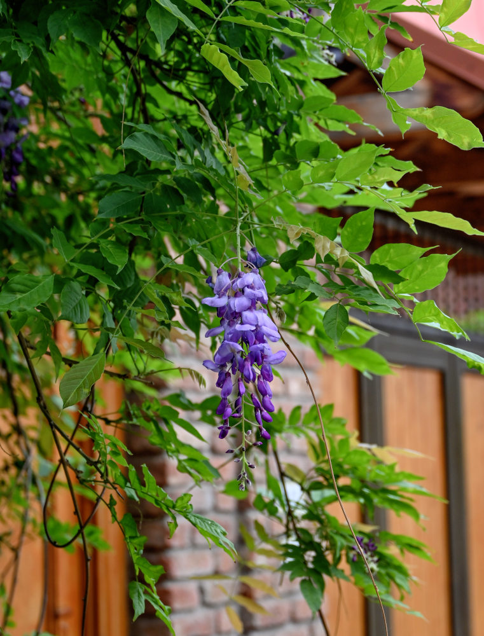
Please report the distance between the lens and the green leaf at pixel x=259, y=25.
37.8 in

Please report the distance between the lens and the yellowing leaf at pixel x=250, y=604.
57.3 in

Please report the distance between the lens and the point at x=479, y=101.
80.7 in

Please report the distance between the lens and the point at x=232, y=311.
38.5 in

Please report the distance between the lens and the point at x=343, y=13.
41.7 in

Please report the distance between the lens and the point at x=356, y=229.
41.8 in

